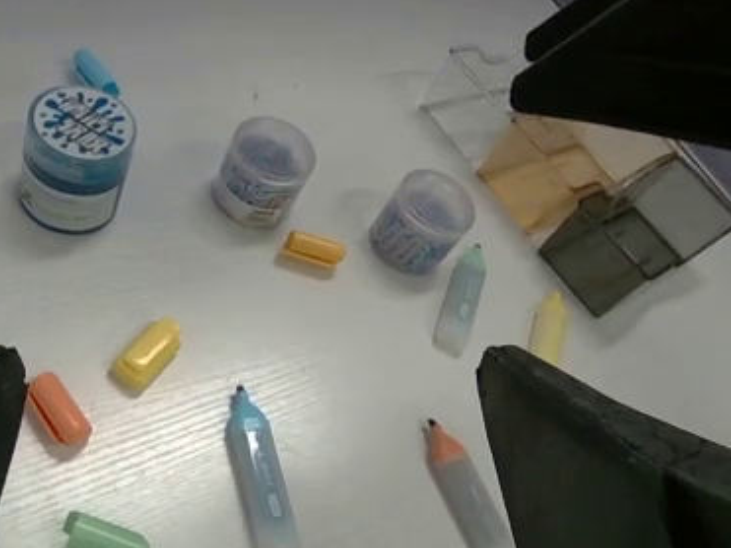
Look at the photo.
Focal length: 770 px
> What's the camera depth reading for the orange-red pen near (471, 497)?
About 0.474 m
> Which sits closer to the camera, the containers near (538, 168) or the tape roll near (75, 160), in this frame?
The tape roll
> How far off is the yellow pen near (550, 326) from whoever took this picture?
About 0.589 m
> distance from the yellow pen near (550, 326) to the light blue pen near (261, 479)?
About 0.267 m
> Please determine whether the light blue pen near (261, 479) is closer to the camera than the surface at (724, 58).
No
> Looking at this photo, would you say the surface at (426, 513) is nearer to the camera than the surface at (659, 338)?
Yes
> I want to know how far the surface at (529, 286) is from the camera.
About 0.621 m
